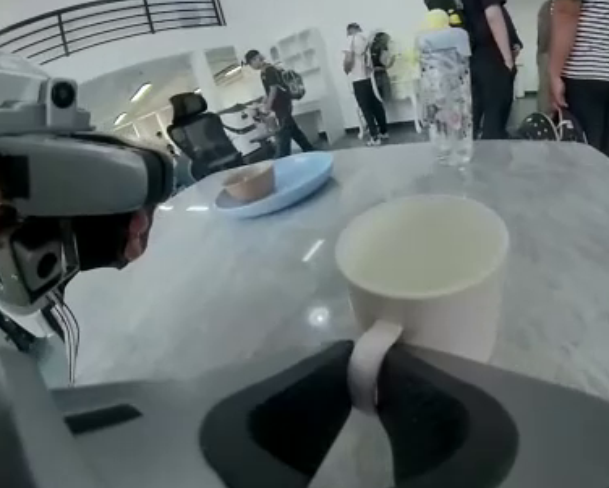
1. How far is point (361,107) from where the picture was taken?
298.6 centimeters
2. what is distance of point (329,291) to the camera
23.4 centimeters
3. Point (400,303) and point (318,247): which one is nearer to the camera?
point (400,303)
